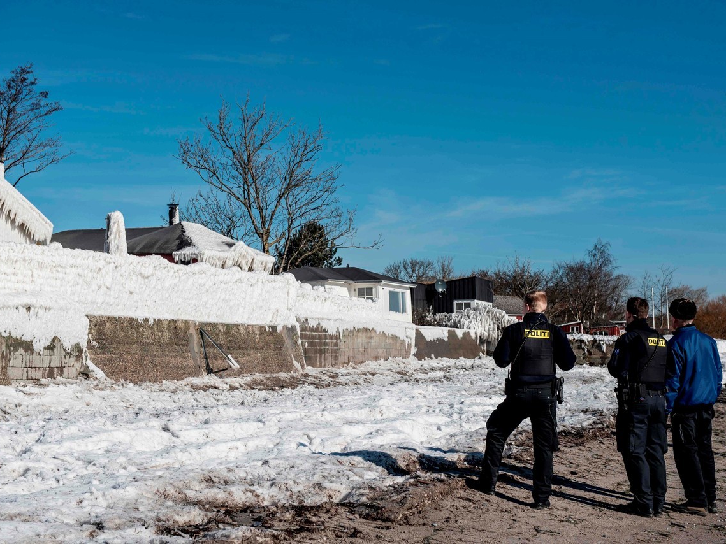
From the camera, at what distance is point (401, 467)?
7162 millimetres

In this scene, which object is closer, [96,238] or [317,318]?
[317,318]

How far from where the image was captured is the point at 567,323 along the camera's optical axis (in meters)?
62.2

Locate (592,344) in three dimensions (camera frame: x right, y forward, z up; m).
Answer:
(11.22, 36.00, -3.54)

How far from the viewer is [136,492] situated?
5.63 metres

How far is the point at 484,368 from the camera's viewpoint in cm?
2614

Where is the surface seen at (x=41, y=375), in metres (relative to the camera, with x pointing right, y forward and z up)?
(-4.90, 11.41, -1.58)

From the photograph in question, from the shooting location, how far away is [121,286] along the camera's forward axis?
45.0 ft

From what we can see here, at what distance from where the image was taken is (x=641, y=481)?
6.06 meters

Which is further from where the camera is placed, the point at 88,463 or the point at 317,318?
the point at 317,318

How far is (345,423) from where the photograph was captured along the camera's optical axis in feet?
31.4

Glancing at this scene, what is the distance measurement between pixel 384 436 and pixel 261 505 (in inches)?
131

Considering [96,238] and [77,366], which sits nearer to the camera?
[77,366]

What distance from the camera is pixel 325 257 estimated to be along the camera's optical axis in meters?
54.5

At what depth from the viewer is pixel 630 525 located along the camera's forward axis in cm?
577

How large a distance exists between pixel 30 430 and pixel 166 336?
615 centimetres

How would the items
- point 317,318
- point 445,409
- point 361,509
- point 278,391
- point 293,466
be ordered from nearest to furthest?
point 361,509, point 293,466, point 445,409, point 278,391, point 317,318

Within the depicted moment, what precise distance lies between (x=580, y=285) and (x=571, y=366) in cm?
7139

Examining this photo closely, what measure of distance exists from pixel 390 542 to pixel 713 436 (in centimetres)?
822

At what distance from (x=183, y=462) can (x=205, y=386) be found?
6.95 metres

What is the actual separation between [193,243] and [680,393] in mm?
23531

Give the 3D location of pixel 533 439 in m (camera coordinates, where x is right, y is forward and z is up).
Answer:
(1.45, 6.27, -1.42)

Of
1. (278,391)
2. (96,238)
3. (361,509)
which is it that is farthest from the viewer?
(96,238)
